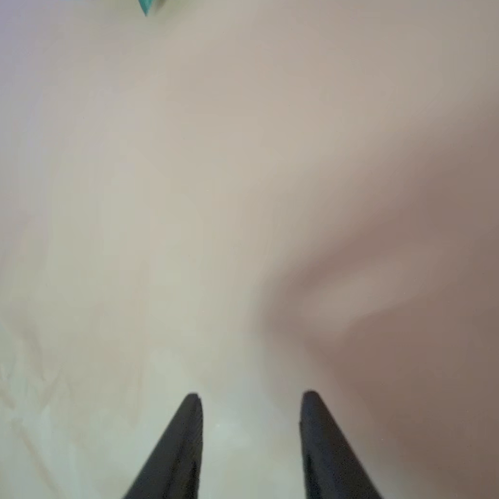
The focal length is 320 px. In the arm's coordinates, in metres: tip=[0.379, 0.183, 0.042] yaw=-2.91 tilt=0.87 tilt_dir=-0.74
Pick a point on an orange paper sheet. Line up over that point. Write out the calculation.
Orange paper sheet: at (374, 192)
Going straight down, the gripper lands at: (292, 391)
Error right in the picture ≈ 0.035 m
Error up in the picture ≈ 0.063 m
Picture right, in the arm's axes = (cos(yaw), sin(yaw)) = (cos(-2.91), sin(-2.91)) = (-0.973, -0.230)
Picture up, in the arm's axes = (-sin(yaw), cos(yaw)) = (0.230, -0.973)
Move = error right × picture right + error up × picture up = 0.035 × (-0.973, -0.230) + 0.063 × (0.230, -0.973) = (-0.020, -0.069) m
Target = tip + move = (0.379, 0.183) + (-0.020, -0.069) = (0.359, 0.114) m
Length of the move = √((-0.020)² + (-0.069)²) = 0.072 m
Lined up to begin with (within 0.02 m)? 0.072 ≥ 0.02, so no
